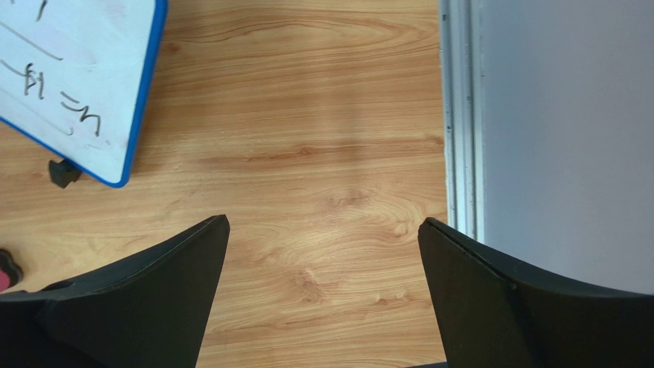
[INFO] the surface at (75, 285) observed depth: 7cm
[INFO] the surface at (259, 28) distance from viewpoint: 32cm
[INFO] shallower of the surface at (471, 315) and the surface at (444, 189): the surface at (471, 315)
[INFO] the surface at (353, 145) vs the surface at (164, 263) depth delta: 25cm
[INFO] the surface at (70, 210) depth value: 33cm
